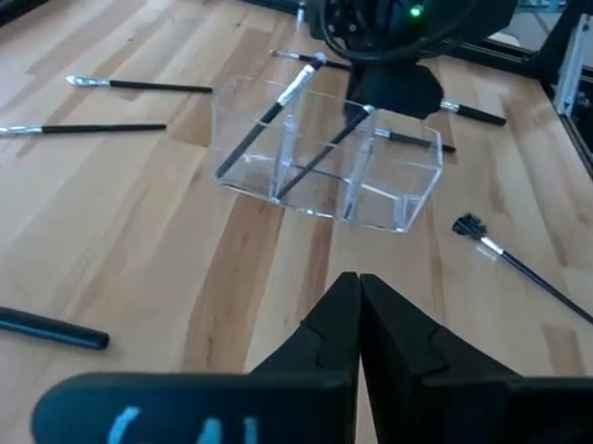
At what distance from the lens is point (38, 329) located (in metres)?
0.25

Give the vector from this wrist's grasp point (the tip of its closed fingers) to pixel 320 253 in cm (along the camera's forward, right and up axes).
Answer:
(22.1, 0.2, -0.6)

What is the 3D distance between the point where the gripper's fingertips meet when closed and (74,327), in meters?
0.21

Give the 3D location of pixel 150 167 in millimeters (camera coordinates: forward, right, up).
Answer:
(365, -129, 49)

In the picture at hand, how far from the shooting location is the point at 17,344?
0.811 feet

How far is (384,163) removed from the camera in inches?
16.69

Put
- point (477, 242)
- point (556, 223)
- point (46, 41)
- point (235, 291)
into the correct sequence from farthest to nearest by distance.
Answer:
point (46, 41), point (556, 223), point (477, 242), point (235, 291)

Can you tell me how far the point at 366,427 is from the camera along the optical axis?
24.1 centimetres

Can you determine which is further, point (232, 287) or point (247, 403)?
point (232, 287)

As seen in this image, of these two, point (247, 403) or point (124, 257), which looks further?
point (124, 257)

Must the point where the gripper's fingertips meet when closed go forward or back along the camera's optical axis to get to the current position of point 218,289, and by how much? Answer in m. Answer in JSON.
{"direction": "forward", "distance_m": 0.184}

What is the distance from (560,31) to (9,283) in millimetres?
764

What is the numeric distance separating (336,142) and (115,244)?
0.22 m

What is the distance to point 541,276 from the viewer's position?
347mm

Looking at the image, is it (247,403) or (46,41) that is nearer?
(247,403)

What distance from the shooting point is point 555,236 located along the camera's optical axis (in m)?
0.39

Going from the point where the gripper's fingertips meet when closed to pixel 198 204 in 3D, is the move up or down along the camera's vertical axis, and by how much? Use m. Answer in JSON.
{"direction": "up", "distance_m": 0.035}

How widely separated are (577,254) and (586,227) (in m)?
0.05

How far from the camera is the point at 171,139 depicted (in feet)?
1.30

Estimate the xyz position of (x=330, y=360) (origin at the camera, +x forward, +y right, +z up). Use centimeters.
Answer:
(6.0, 0.5, -2.1)

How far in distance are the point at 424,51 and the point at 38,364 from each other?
0.32 metres

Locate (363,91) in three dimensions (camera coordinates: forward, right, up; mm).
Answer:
(317, 54, 104)

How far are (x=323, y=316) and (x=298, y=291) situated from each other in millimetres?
226

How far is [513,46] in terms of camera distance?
673 mm

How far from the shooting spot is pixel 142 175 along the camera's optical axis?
35.7 cm

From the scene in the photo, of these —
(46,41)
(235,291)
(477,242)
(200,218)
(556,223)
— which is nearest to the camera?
(235,291)

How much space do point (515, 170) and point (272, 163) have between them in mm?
290
